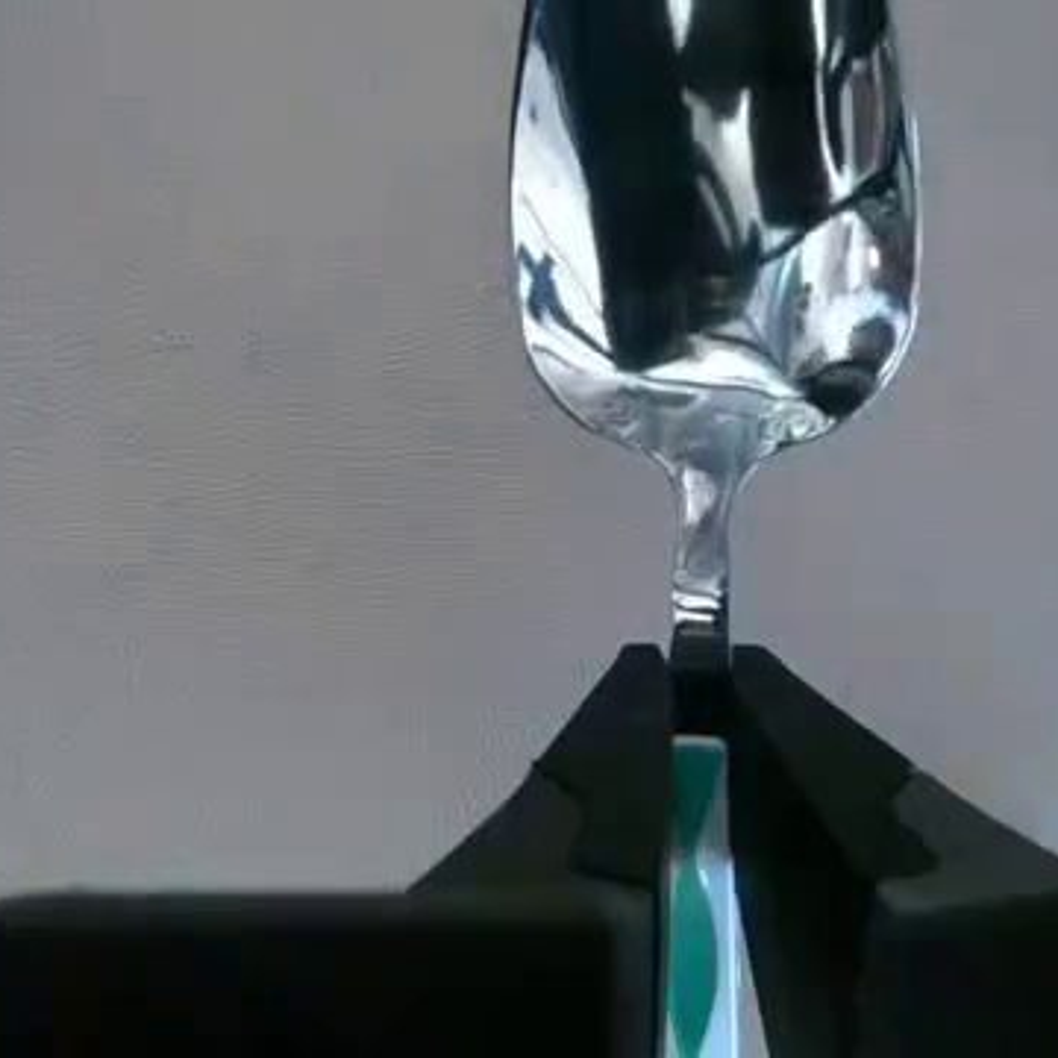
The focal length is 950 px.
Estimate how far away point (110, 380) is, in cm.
18.0
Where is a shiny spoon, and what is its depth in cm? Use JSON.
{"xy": [712, 204], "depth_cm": 10.0}
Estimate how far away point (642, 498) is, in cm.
20.6
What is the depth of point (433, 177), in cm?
18.7
